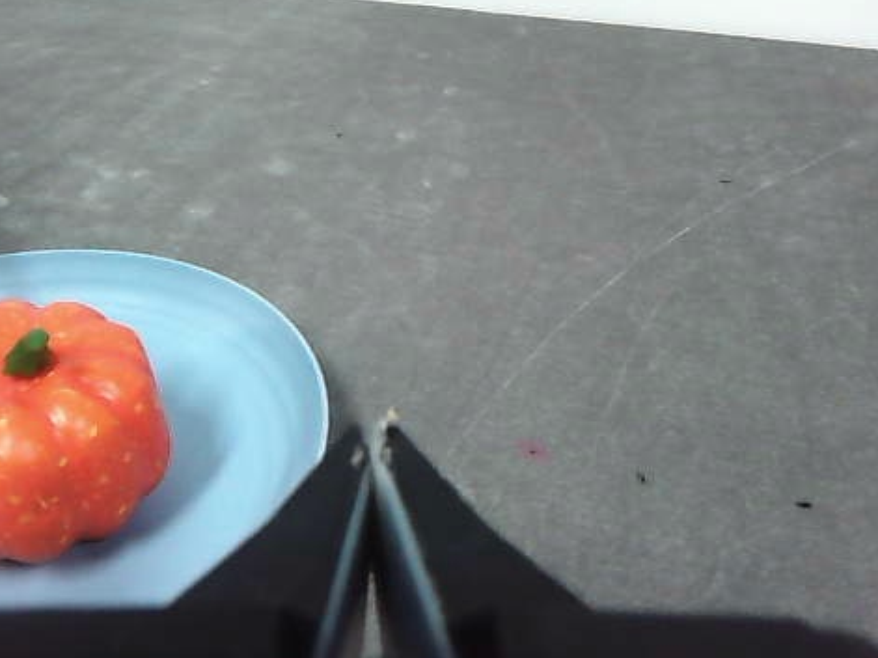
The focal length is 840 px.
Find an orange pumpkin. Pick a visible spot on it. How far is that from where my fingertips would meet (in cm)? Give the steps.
Where the fingertips would meet: at (372, 447), depth ≈ 13.4 cm
Orange pumpkin: at (25, 437), depth ≈ 21.8 cm
Ahead = object depth − fingertip depth = 21.8 − 13.4 = 8.4 cm
Right of the fingertips ≈ -9.0 cm
Down from the fingertips ≈ 1.4 cm
Distance = √(ahead² + right² + down²) = √(8.4² + (-9.0)² + 1.4²) = 12.4 cm
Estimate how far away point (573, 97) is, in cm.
56.8
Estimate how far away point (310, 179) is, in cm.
45.7
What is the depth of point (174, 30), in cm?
65.1
